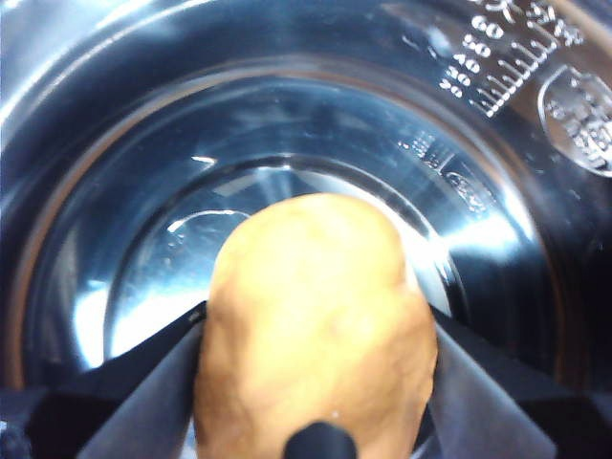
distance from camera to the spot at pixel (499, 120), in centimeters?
11.0 centimeters

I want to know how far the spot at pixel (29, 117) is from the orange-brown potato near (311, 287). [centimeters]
8.0 centimeters

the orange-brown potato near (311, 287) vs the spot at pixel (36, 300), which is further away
the spot at pixel (36, 300)

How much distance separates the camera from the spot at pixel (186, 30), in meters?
0.108 meters

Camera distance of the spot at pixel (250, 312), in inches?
3.6 inches

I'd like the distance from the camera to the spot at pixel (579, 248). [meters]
0.113 meters

